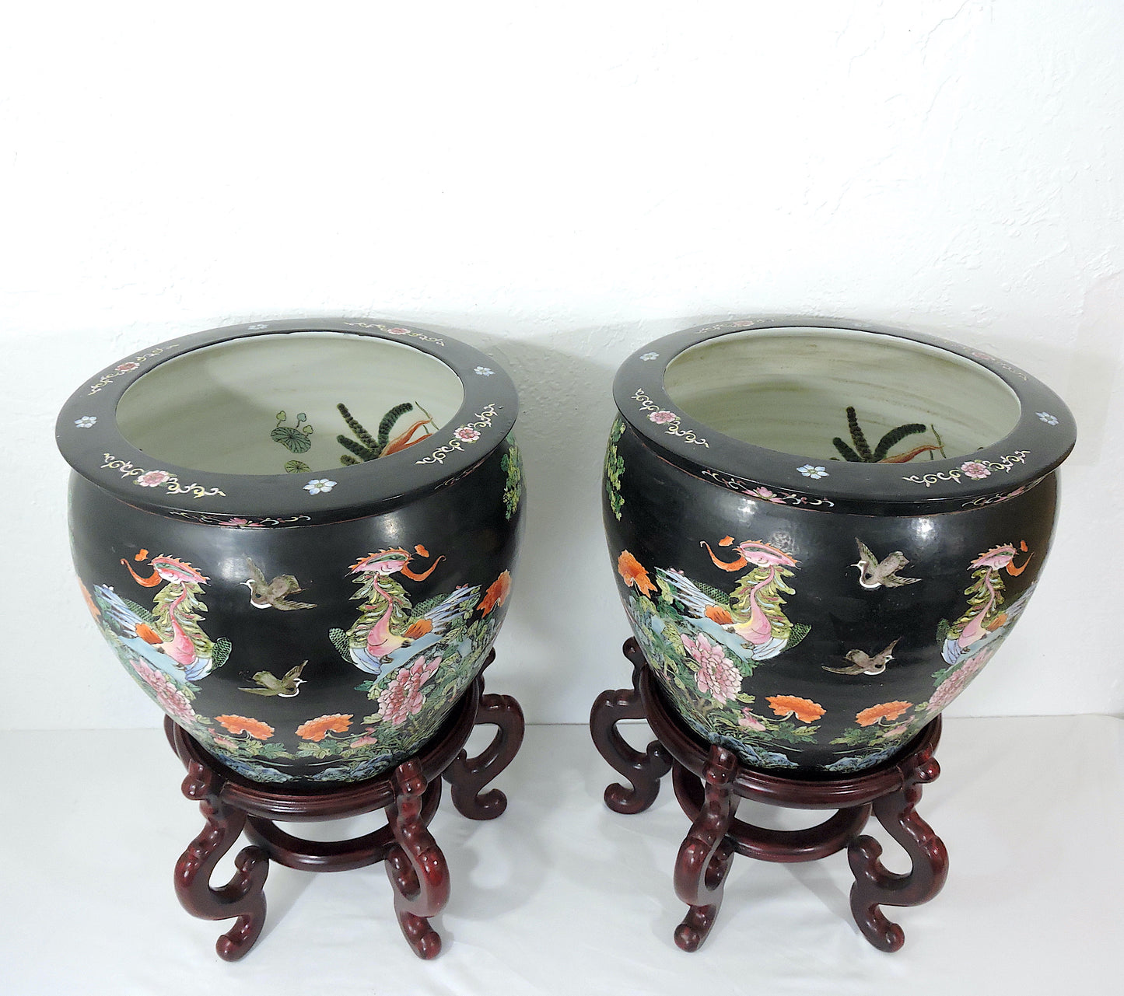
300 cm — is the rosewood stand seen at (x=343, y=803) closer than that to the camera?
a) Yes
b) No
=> a
